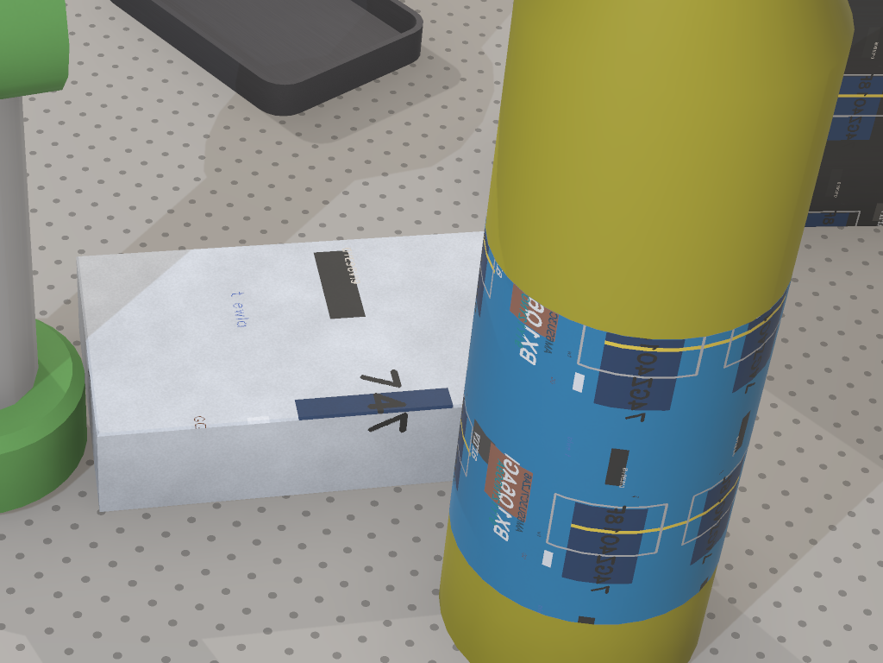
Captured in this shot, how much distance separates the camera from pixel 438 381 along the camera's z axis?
694mm

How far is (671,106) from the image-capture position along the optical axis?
48.9cm

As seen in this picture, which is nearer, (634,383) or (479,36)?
(634,383)

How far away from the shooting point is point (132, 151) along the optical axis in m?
0.841

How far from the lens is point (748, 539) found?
27.59 inches

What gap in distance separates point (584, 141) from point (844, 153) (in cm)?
33.8

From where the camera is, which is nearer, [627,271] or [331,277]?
[627,271]

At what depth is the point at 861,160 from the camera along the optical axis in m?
0.821

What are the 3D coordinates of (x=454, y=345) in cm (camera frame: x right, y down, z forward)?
(0.5, 0.5, 70.8)

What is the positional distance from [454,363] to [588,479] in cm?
13.7

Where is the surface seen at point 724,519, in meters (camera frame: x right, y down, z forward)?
(0.086, 0.057, 0.612)

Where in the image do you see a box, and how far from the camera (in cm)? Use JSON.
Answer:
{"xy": [276, 367], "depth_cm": 69.2}

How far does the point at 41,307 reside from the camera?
2.497 feet

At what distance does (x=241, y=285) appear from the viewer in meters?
0.723

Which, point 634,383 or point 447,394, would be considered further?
point 447,394

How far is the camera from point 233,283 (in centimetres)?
72.4

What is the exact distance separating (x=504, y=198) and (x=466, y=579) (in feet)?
0.475

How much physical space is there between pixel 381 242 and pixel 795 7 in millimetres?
285
